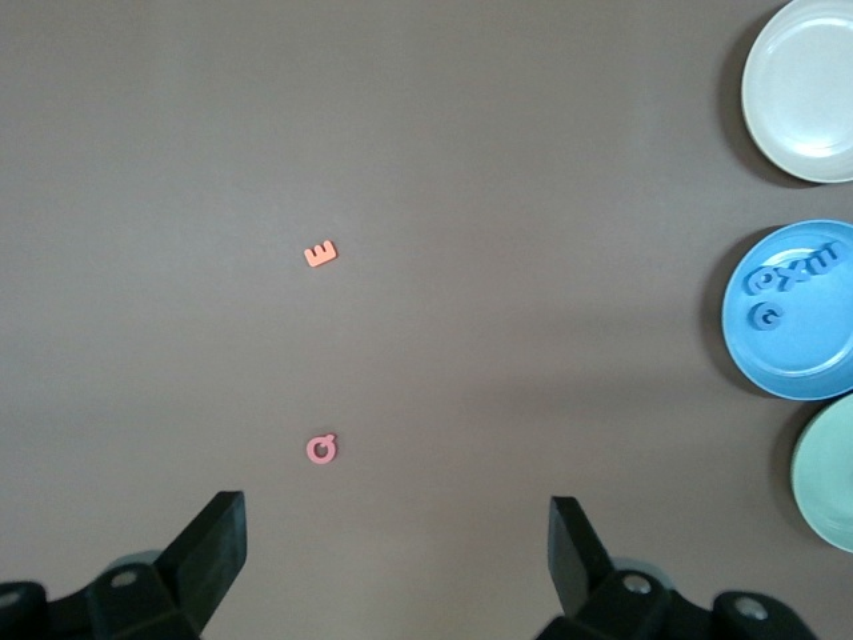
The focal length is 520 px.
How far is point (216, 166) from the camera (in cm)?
57.3
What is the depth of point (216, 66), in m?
0.562
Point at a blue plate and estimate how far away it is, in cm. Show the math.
Pixel: (789, 292)
Edge pixels: (787, 227), (787, 396)
Size in the image = 396 - 227 = 169 px
Actual size ≈ 18.8 cm
Distance = focal length · actual size / size in the image = 520 · 18.8 / 169 = 57.8 cm
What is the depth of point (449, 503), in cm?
61.0
